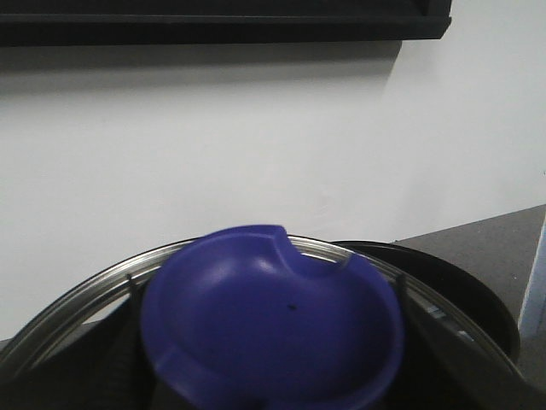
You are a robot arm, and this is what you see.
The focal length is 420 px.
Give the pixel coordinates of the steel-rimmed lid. (78, 302)
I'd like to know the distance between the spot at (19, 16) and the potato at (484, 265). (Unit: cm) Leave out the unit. potato not visible
